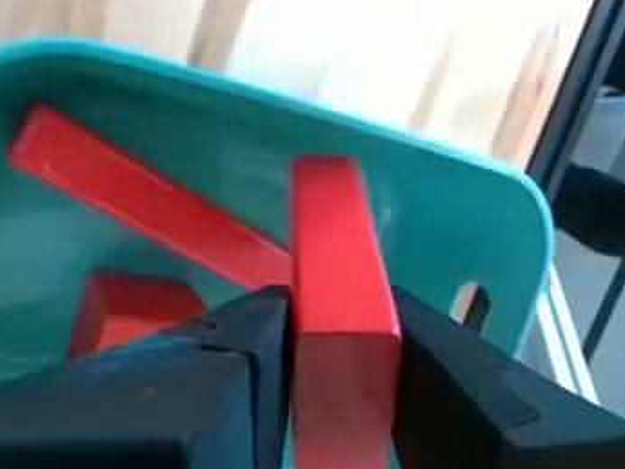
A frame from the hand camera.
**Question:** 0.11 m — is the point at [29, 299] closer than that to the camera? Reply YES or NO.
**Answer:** NO.

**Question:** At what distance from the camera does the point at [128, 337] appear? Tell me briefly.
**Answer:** Roughly 0.15 m from the viewpoint.

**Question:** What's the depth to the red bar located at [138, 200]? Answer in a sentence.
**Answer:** The camera is 0.15 m from the red bar located at [138, 200].

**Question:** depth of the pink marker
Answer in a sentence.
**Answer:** This image doesn't seem to have a pink marker in it.

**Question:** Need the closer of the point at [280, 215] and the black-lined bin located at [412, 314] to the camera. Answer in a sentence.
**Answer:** I can't find the black-lined bin in this picture.

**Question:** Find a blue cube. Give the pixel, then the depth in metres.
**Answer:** This image doesn't seem to have a blue cube in it.

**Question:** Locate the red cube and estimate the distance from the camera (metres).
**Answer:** [129, 315], 0.15 m

